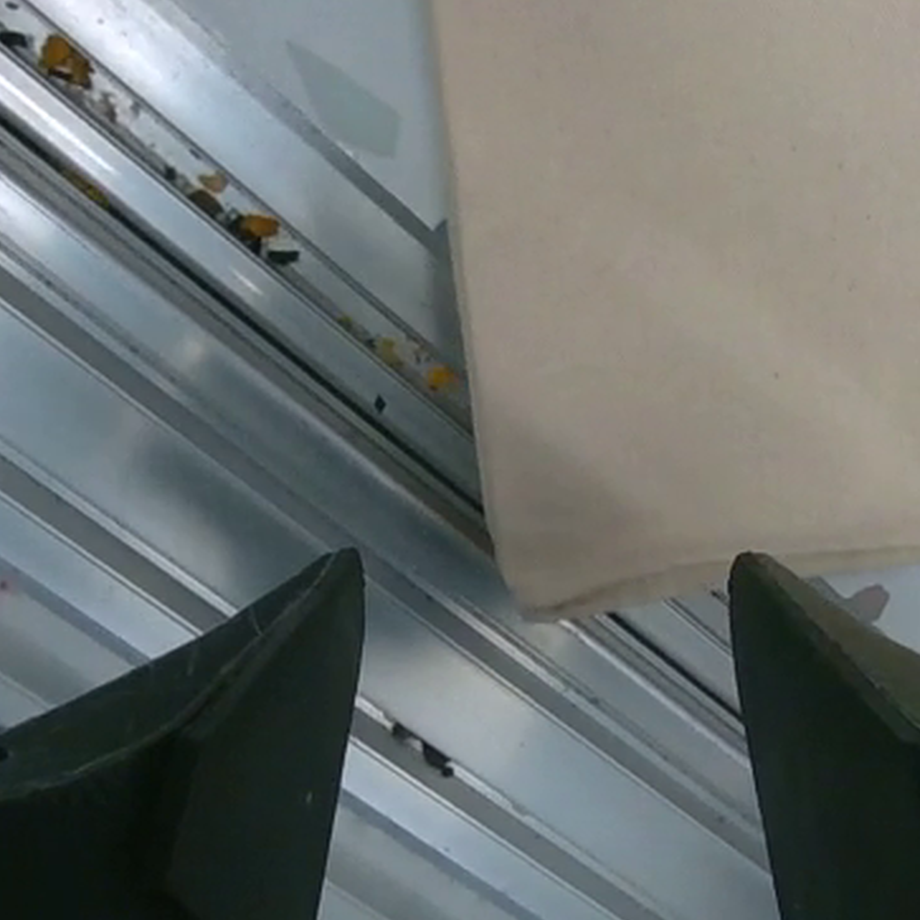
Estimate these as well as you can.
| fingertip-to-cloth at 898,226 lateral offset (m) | 0.066 right |
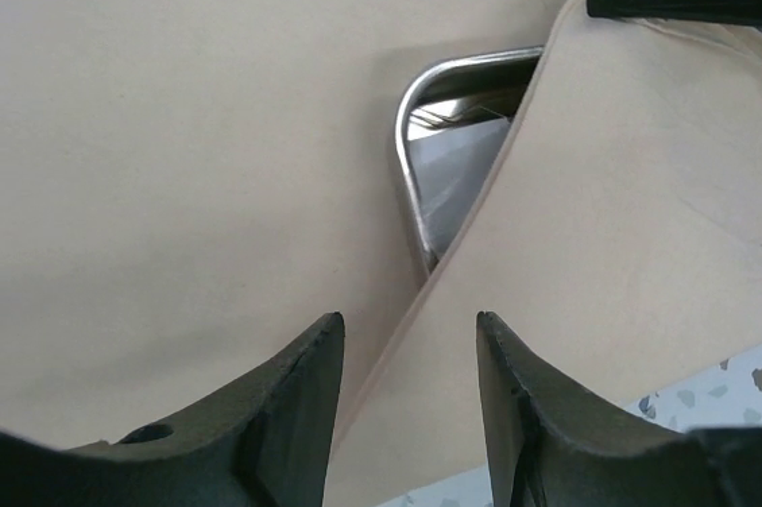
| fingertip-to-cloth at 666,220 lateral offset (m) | 0.117 right |
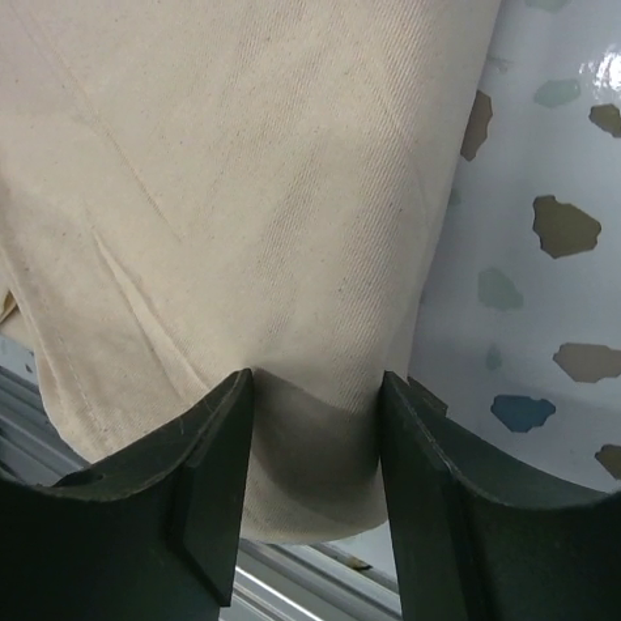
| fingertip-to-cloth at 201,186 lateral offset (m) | 0.032 left |
